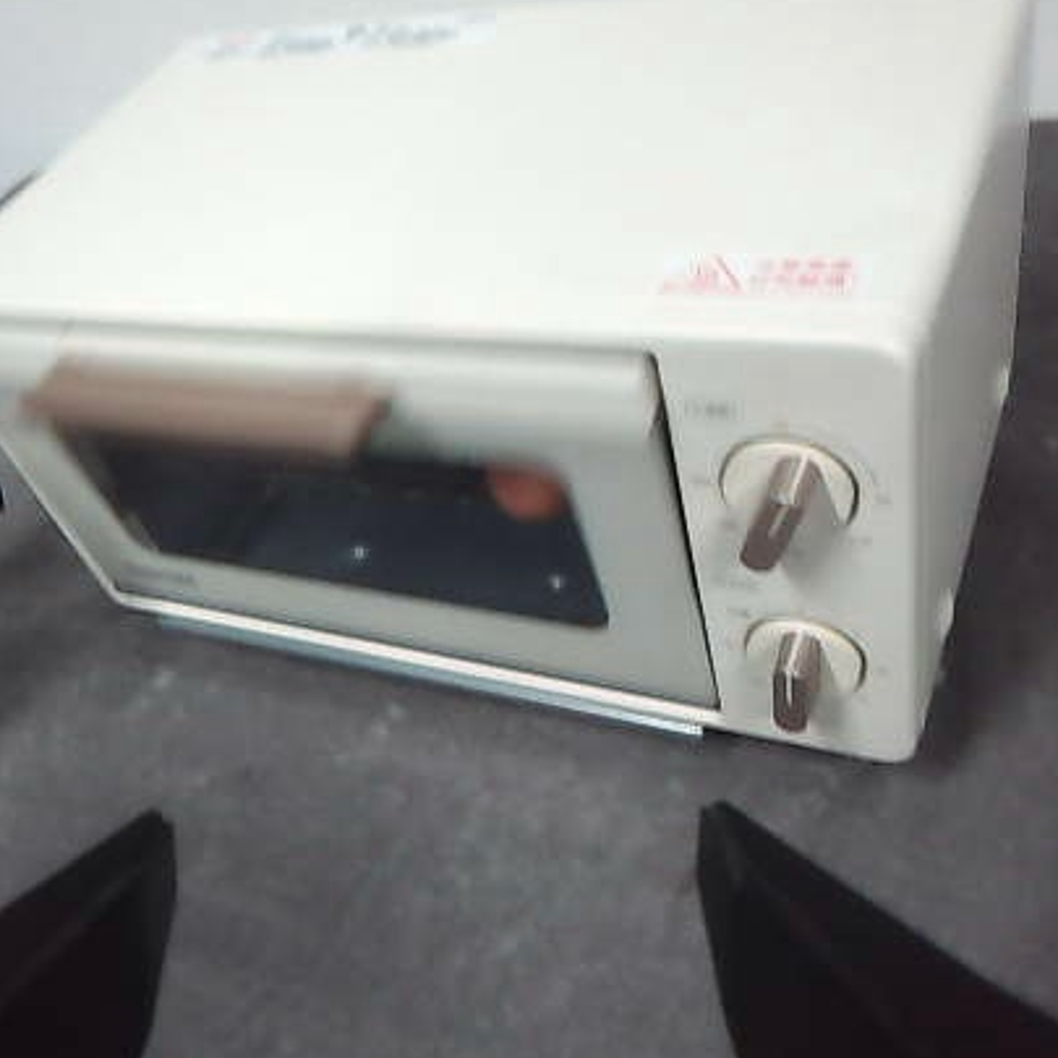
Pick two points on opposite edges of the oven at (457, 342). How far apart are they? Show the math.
Real size ≈ 26.2 cm
Edge pixels: (433, 677), (481, 17)
Size in pixels = √((481 − 433)² + (677 − 17)²) = 662 px
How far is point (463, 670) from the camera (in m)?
0.476
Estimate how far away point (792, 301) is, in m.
0.296
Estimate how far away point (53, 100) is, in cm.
93.2
